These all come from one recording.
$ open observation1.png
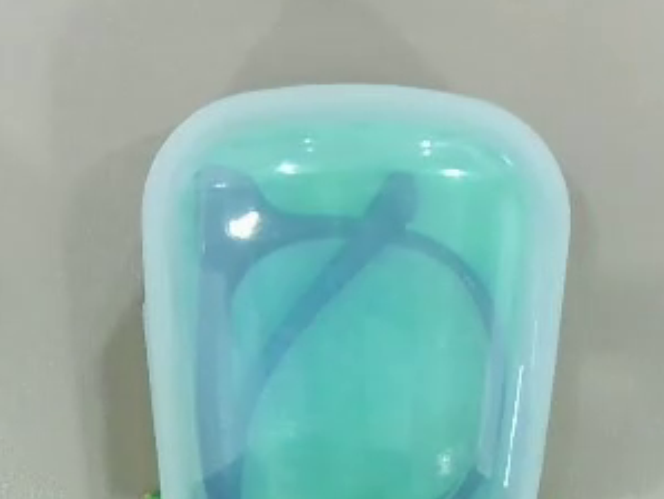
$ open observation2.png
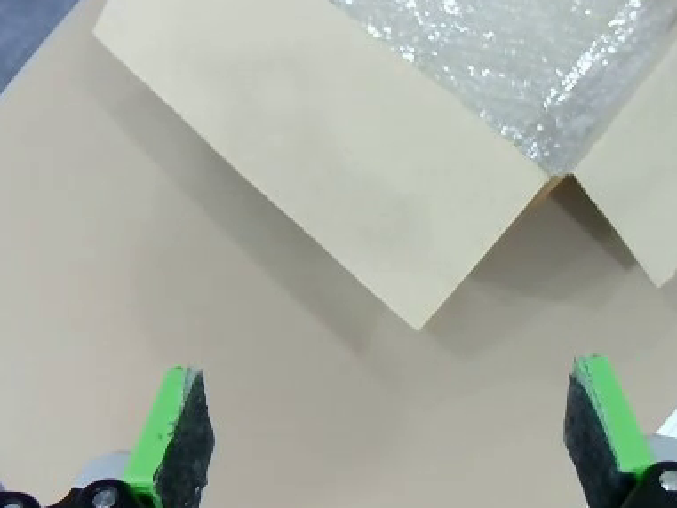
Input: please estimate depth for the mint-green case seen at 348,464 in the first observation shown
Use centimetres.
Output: The camera is 12cm from the mint-green case seen at 348,464 in the first observation shown.
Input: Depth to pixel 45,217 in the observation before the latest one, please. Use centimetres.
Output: That's 14cm.
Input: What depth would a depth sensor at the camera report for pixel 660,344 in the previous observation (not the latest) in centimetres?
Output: Roughly 15cm from the viewpoint.
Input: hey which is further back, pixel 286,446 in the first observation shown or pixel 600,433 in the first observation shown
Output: Pixel 600,433 in the first observation shown is farther.
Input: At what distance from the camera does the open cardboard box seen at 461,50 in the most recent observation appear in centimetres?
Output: Looks like 46cm.
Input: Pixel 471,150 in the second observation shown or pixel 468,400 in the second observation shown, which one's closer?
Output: That would be pixel 471,150 in the second observation shown.
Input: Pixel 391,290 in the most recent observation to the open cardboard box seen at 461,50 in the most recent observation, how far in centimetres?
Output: About 19cm.
